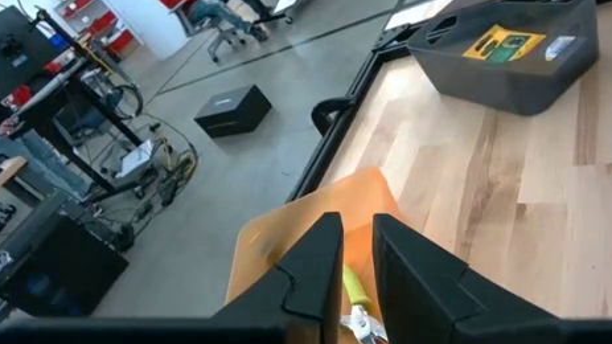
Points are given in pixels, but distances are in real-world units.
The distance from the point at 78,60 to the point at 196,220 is 1.63 meters.
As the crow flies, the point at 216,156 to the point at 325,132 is 2.40 meters.
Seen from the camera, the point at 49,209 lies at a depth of 2.52 meters.
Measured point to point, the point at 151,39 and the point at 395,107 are 5.39 meters apart.
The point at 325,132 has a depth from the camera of 0.71 meters.
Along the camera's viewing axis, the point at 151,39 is 5.35 meters out.
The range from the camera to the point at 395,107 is 0.63 meters.
